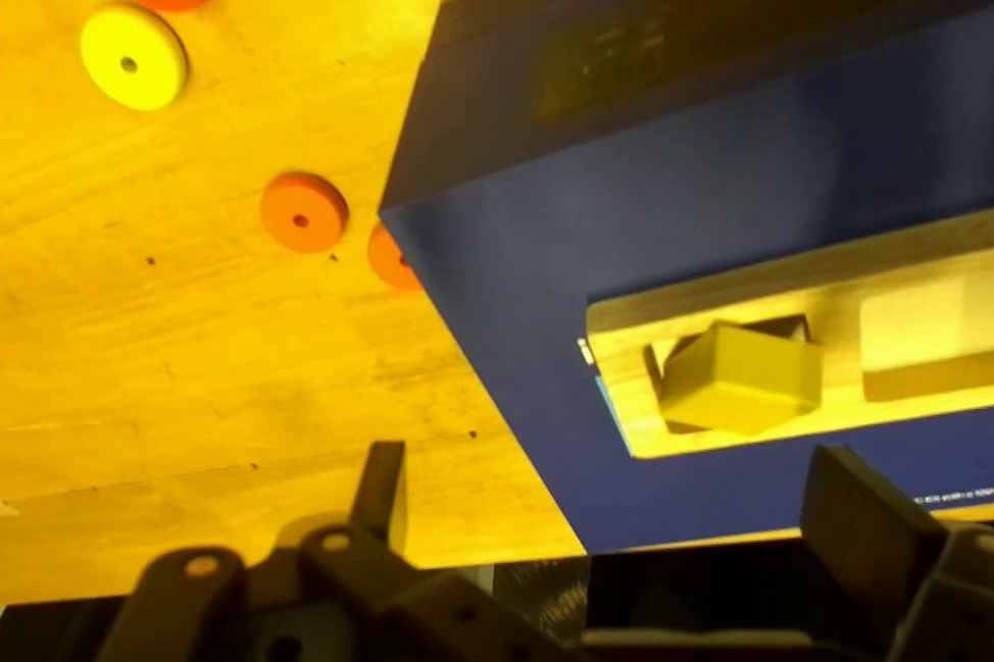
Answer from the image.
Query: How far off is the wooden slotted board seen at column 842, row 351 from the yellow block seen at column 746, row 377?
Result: approx. 3.2 centimetres
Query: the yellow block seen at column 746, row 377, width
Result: approx. 3.8 centimetres
